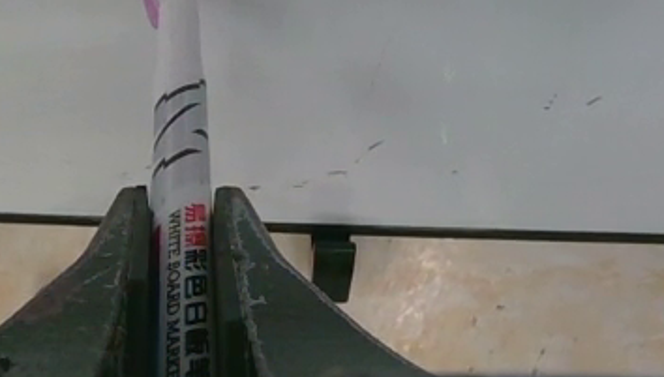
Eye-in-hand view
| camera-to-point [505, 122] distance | 21.9 cm |
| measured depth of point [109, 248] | 10.5 cm |
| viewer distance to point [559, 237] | 27.7 cm |
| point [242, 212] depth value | 12.1 cm |
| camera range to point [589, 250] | 30.0 cm |
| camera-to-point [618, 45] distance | 19.3 cm |
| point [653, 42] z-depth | 19.2 cm |
